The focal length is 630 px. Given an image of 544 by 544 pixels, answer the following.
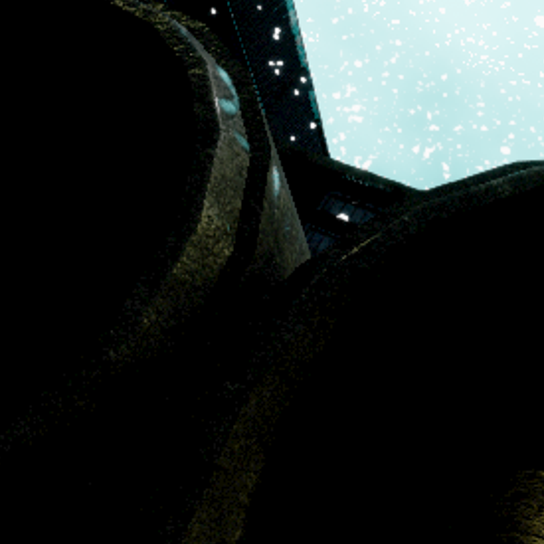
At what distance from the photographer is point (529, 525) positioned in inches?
195

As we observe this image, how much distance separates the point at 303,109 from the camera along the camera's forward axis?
73.8 feet

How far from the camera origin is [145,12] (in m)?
2.06

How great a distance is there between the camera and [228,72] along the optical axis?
6.58ft

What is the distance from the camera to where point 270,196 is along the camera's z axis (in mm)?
1790

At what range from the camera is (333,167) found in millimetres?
10548

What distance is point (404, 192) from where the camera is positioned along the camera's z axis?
9981 millimetres

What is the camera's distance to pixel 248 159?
180cm

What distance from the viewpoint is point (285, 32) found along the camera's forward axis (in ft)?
64.0
